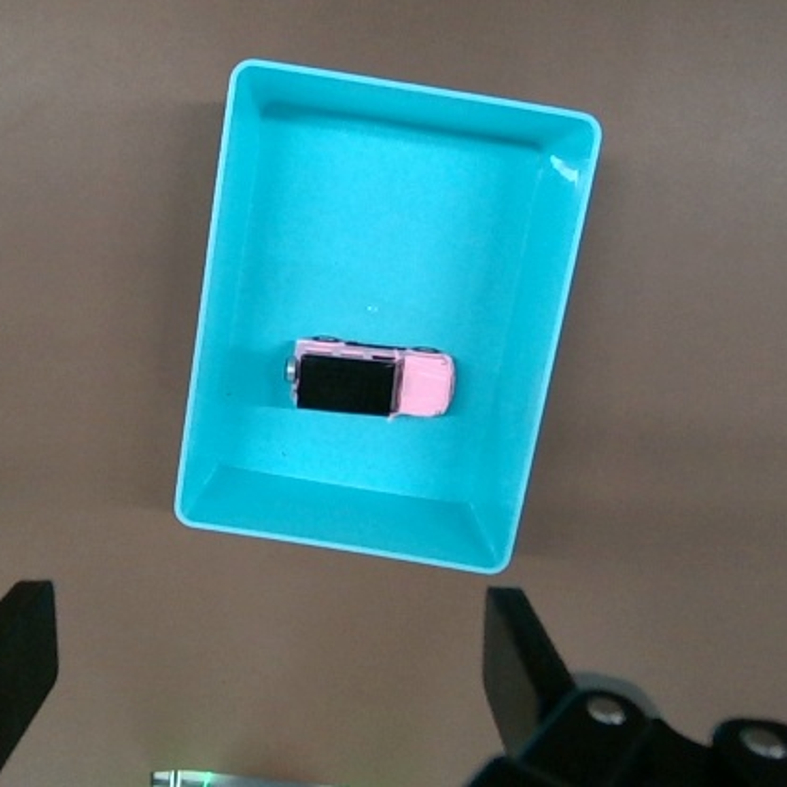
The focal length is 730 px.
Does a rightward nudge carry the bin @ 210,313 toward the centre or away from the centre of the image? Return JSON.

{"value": "toward the centre"}

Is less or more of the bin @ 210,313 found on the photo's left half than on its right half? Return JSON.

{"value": "more"}

